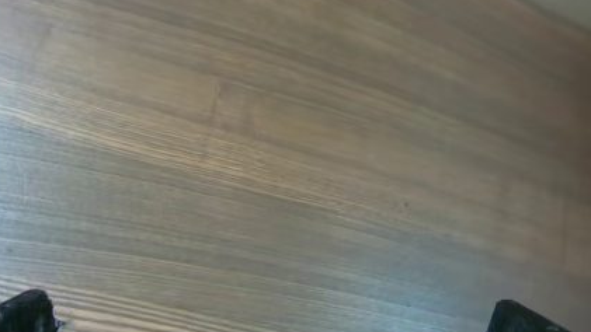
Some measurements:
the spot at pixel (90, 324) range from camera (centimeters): 36.2
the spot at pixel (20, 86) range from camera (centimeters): 37.9
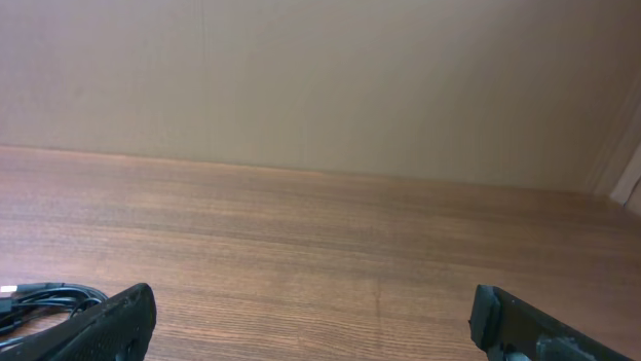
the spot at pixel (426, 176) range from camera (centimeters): 63.7
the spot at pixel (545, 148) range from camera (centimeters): 60.3
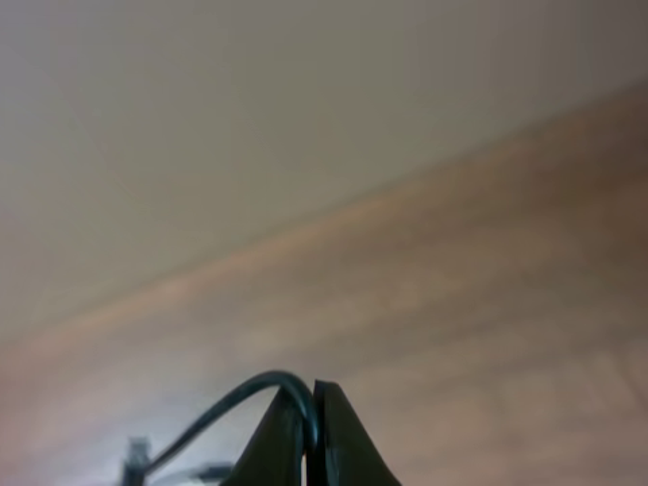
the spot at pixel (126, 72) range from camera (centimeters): 41.9
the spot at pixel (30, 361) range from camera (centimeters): 65.2
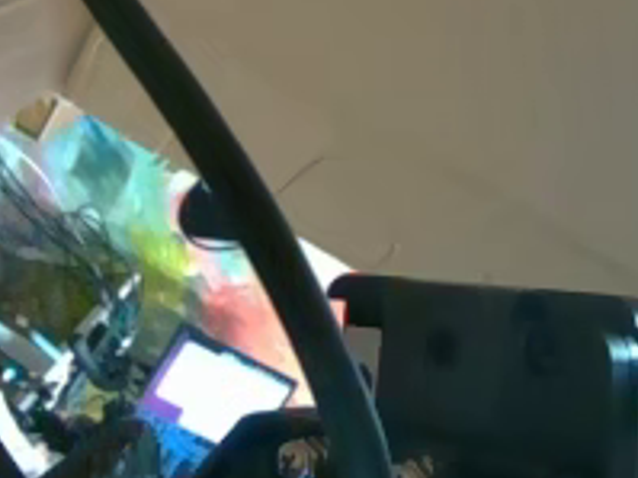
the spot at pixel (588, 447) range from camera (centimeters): 15.6
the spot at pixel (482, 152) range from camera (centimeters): 89.9
